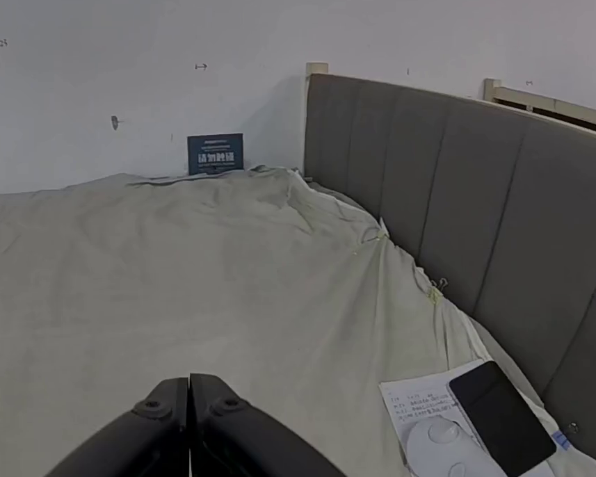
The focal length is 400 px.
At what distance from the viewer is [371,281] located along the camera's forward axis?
634 mm

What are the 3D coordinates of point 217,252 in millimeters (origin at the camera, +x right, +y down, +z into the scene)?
(-146, 25, 713)

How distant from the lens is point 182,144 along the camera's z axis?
3.850 ft

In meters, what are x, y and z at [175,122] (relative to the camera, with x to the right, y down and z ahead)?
(-0.368, -0.358, 1.137)

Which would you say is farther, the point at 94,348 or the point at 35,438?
the point at 94,348

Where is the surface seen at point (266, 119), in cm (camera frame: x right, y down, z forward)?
(-9.2, -38.1, 123.7)

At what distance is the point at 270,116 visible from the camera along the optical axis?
123.7 centimetres

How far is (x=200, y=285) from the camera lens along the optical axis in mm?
613

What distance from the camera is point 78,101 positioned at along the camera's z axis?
998 millimetres

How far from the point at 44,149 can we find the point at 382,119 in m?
0.98

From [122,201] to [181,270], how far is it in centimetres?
40.5

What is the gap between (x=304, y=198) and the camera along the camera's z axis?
943mm

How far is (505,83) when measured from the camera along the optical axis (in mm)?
1534

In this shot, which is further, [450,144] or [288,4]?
[288,4]

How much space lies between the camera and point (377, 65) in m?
1.29

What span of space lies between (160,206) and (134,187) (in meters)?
0.20

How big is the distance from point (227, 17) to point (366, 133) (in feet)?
1.98

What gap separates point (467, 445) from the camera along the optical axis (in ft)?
1.15

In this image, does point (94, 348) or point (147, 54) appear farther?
point (147, 54)

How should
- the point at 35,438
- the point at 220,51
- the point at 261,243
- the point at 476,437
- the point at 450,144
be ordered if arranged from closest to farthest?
the point at 35,438 < the point at 476,437 < the point at 450,144 < the point at 261,243 < the point at 220,51

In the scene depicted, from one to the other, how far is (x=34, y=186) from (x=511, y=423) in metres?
1.31

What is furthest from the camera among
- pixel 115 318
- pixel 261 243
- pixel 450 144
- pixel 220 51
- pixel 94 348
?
pixel 220 51

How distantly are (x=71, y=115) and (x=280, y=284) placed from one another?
86.7 cm
